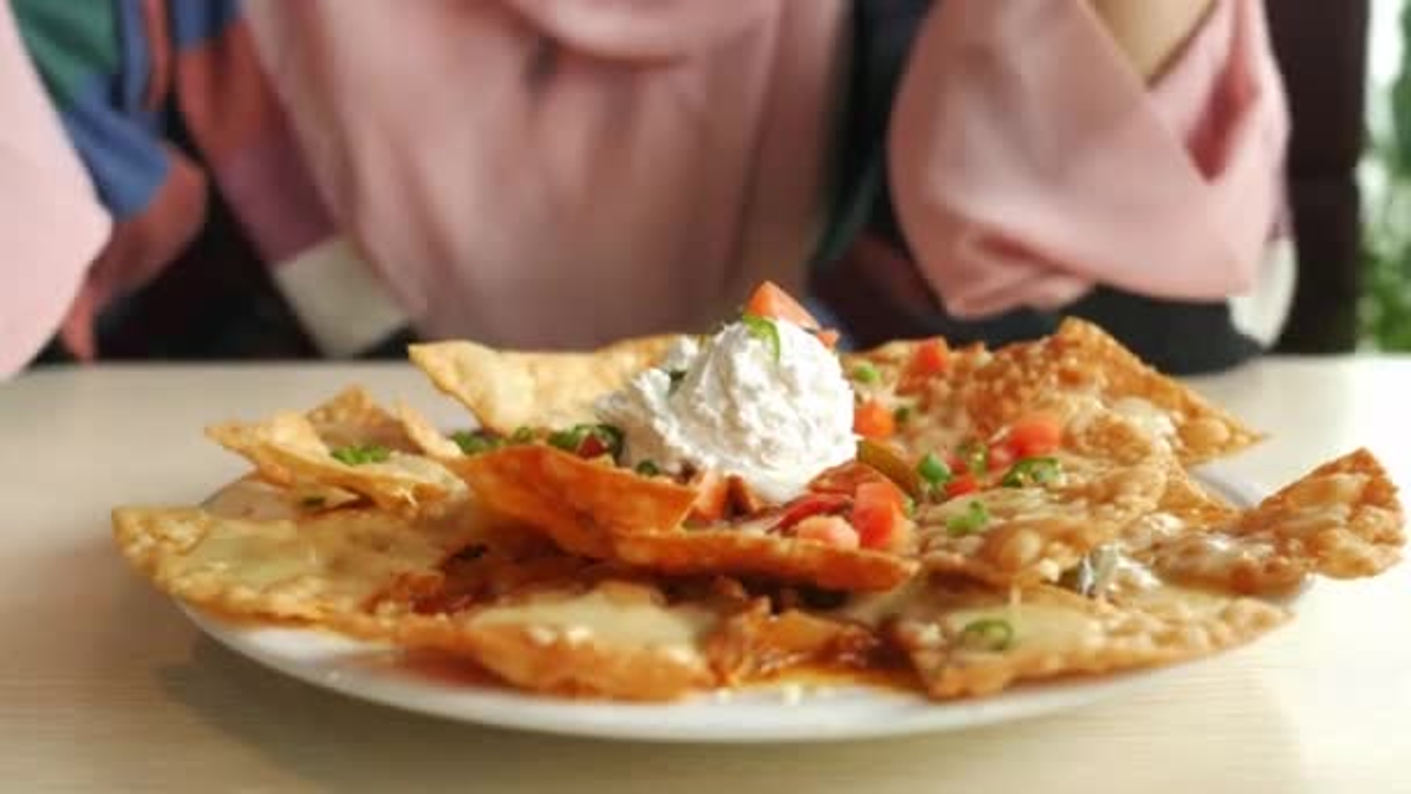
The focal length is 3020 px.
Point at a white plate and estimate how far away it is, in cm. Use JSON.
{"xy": [660, 723], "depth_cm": 62.9}
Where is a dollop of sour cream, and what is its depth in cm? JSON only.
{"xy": [741, 409], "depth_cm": 75.3}
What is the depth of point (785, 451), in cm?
75.4
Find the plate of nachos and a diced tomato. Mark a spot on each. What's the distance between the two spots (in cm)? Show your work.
Plate of nachos: pixel (755, 535), depth ~ 66.9 cm
Diced tomato: pixel (787, 312), depth ~ 79.2 cm
Gap across the image ~ 5.4 cm
Depth gap = 79.2 - 66.9 = 12.3 cm
Straight-line distance = sqrt(gap across the image**2 + depth gap**2) = sqrt(5.4**2 + 12.3**2) = 13.4 cm
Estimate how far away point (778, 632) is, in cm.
65.7
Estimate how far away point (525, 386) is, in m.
0.864
